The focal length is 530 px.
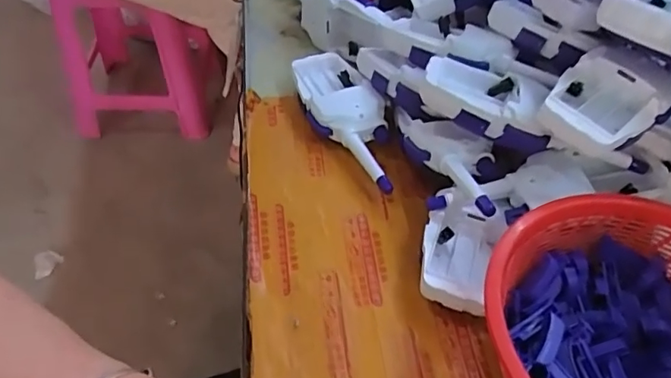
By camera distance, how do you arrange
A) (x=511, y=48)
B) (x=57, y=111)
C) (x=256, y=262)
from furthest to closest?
1. (x=57, y=111)
2. (x=511, y=48)
3. (x=256, y=262)

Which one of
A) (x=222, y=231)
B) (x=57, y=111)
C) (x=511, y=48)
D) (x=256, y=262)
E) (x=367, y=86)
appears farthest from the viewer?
(x=57, y=111)

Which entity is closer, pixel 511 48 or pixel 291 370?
pixel 291 370

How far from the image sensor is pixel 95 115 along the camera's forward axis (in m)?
1.415

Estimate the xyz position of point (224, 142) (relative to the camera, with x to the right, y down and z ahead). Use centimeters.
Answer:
(-28.4, -11.9, 136.3)

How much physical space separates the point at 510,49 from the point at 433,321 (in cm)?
22.4

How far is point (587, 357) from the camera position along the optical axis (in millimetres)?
318

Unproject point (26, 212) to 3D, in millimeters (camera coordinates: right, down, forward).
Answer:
(-725, 54, 1256)

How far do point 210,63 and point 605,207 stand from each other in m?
1.306

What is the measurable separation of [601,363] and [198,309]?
0.956 metres

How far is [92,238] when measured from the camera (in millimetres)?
1273

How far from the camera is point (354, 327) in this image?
0.356 meters

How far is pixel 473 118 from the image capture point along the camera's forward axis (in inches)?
15.04

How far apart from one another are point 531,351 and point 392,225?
0.142 meters

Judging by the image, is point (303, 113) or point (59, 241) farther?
point (59, 241)

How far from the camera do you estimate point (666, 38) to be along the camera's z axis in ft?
1.032

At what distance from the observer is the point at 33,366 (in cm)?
25.4

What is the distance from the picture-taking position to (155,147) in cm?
139.1

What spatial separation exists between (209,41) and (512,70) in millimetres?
1170

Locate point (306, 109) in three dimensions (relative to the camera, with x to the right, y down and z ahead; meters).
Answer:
(-0.026, -0.071, 0.478)

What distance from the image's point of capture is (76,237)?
126.2 centimetres

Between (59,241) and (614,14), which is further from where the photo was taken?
(59,241)

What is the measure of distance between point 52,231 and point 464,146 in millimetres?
1149
